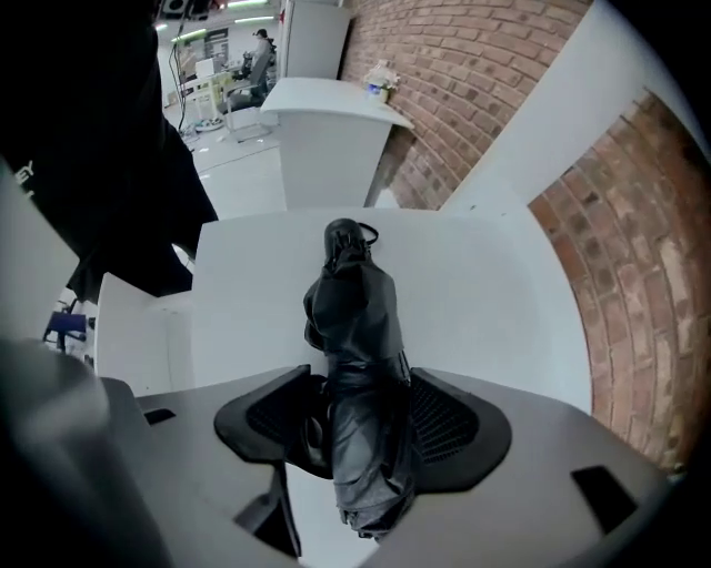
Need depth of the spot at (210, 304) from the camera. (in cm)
15.1 centimetres.

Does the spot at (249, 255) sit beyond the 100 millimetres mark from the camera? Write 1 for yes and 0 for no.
1

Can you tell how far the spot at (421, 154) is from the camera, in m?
0.603 metres.

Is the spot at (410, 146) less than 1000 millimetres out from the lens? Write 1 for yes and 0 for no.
1

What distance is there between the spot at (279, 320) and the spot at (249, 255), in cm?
8.7 centimetres.

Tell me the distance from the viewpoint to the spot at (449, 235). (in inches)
10.0 inches.

